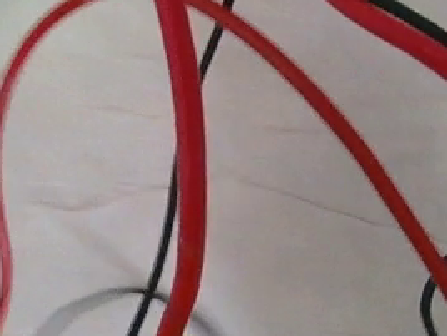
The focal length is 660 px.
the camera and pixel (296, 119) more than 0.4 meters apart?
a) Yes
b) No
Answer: b)
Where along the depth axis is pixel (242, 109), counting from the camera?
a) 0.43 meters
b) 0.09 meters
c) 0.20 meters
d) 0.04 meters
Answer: c)
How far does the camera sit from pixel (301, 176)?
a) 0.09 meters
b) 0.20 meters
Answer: b)
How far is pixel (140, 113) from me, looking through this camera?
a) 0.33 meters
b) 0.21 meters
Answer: b)
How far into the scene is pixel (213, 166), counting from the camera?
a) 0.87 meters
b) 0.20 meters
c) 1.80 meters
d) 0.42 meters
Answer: b)
